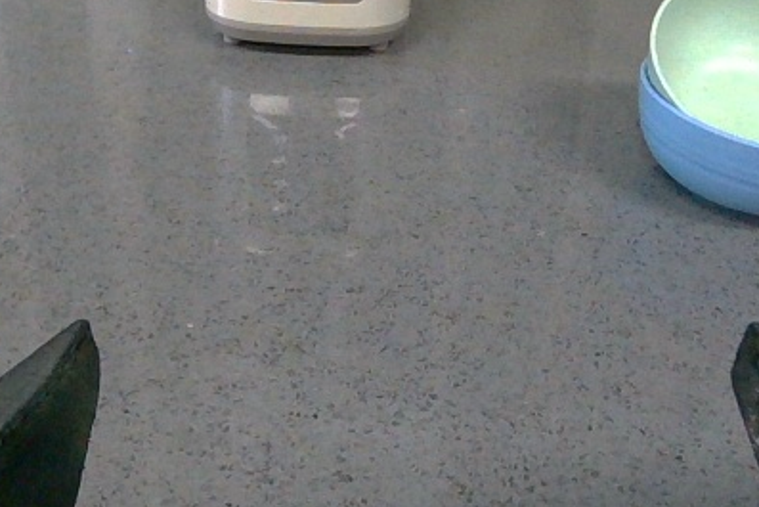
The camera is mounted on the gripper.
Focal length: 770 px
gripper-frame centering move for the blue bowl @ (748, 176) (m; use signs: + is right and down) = (+0.188, +0.107)
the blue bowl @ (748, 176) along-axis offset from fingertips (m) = 0.239
